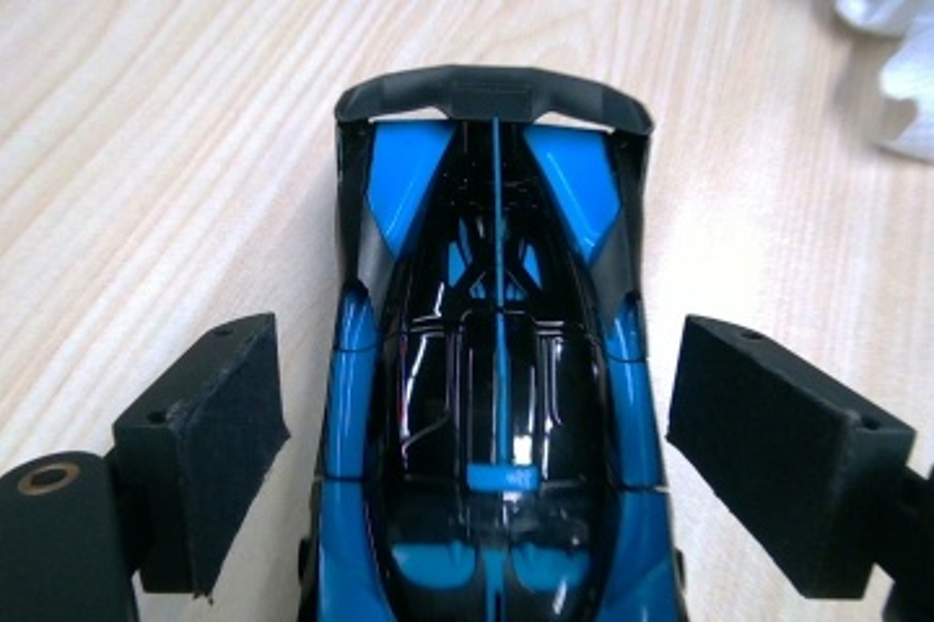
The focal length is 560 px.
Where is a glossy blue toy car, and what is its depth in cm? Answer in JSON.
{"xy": [491, 498], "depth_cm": 8.4}
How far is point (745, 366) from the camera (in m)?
0.073
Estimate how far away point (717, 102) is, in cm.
16.6
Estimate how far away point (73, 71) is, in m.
0.165
